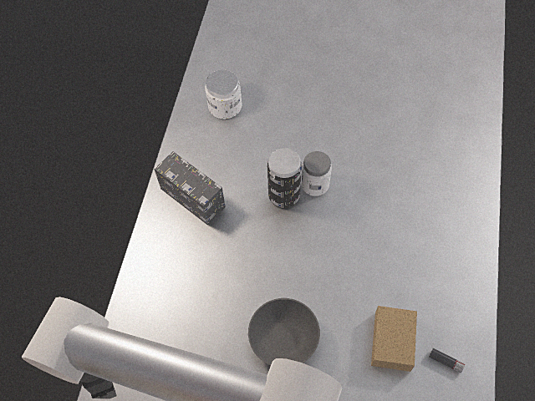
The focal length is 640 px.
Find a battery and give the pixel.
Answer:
[446,360]

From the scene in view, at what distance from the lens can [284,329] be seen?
136.1 centimetres

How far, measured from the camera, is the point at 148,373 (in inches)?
32.64

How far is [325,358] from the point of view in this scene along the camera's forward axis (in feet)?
4.375

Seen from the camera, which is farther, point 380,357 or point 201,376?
point 380,357

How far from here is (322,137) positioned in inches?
63.00

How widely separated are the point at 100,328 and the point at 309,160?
68.5 centimetres

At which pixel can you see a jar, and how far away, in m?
(284, 177), 1.384 m

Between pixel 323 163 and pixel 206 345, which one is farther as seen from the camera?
pixel 323 163

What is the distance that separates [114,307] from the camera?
54.98 inches

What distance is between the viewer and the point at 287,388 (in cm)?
73.1

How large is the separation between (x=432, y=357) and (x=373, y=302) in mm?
167

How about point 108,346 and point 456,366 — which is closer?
point 108,346

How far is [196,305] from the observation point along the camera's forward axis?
1395 millimetres

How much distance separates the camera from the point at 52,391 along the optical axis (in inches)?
88.07

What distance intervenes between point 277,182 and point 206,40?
1.866ft

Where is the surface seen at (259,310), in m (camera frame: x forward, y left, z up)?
(1.346, 0.017, -0.231)

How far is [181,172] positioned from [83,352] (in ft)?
2.056

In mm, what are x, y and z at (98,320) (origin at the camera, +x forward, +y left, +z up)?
(944, 249, -176)
